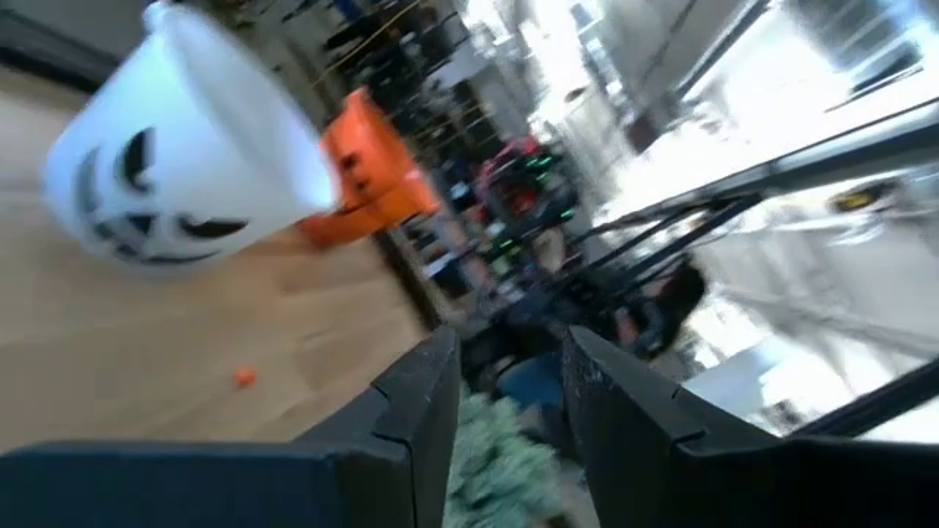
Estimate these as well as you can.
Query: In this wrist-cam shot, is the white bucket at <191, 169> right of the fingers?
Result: No
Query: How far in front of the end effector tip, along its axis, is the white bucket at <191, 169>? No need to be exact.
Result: Around 16 centimetres
